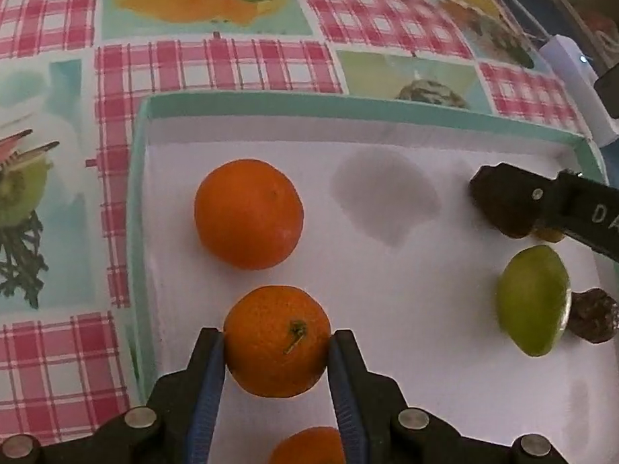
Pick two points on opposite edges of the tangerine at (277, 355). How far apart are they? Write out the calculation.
True size ≈ 3.4 cm
Endpoints: (277, 285), (277, 398)
Size in pixels = 398 - 285 = 113 px
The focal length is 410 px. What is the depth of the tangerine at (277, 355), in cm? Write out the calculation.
Depth = focal length × true size / size in pixels = 410 × 3.4 / 113 = 12.3 cm
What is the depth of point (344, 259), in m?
0.17
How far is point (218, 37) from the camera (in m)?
0.19
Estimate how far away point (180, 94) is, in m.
0.14
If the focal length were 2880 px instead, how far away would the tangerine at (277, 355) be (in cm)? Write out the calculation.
Depth = focal length × true size / size in pixels = 2880 × 3.4 / 113 = 86.7 cm
